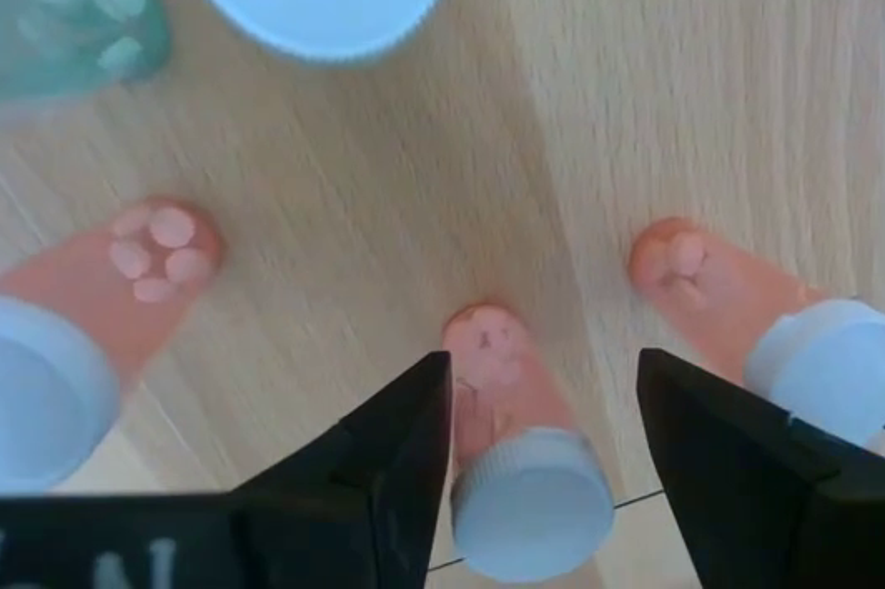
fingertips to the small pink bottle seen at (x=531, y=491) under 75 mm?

Yes

